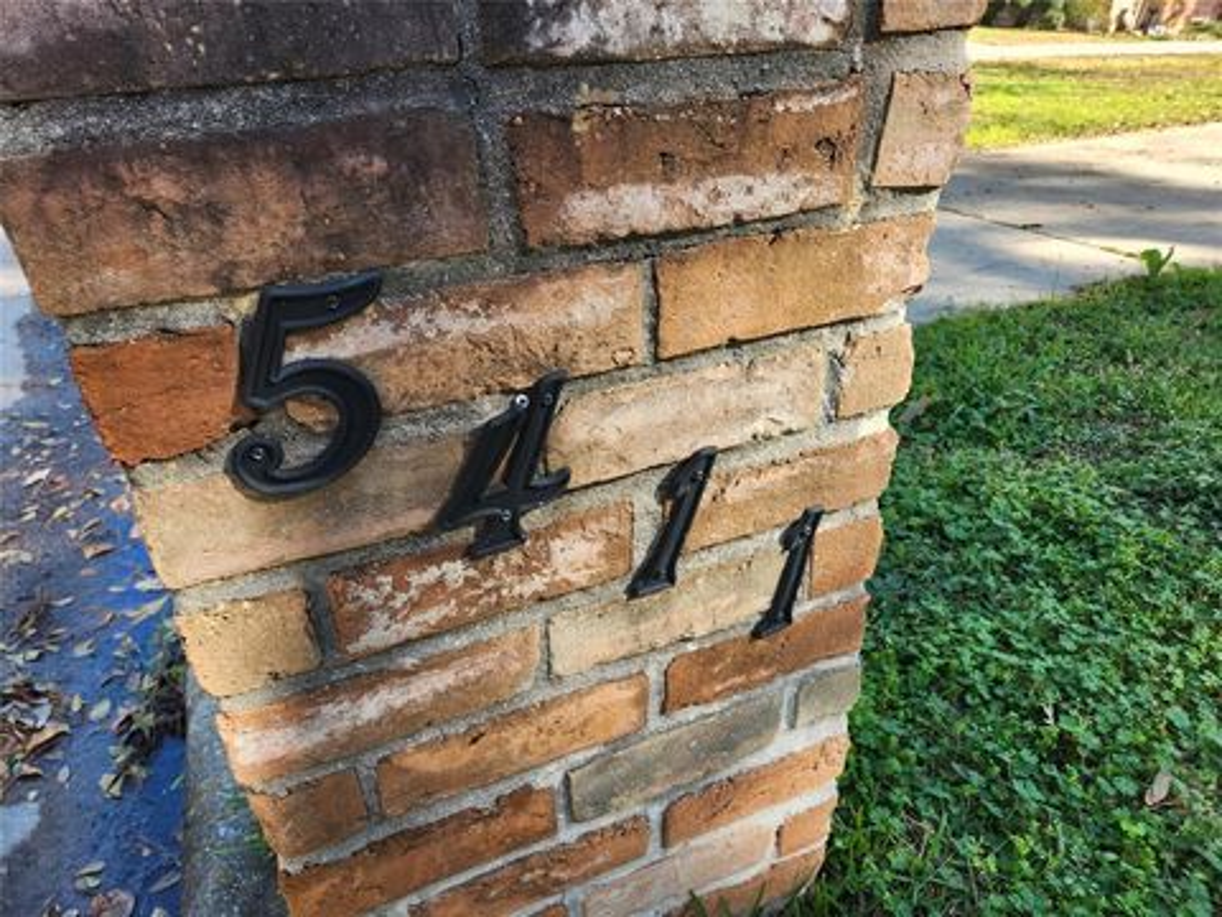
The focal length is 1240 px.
Tell me the distance between the spot at (372,449) and the tan brick near (490,334). Measure in centimetres.
They're about 8.5 centimeters apart.

which is deeper the tan brick near (490,334) or the spot at (421,752)
It's the spot at (421,752).

Work out whether the spot at (276,582) or the spot at (166,245) is the more distant one.
The spot at (276,582) is deeper.

What's the range from the camera to the red brick near (683,164) (centimetres)?
65.1 centimeters, roughly.

What distance separates the black number 5 from the camera (centimetres)?
It's about 60.0 centimeters away.

Camera distance of the spot at (372,449) (centimetres)?
About 64.5 centimeters.

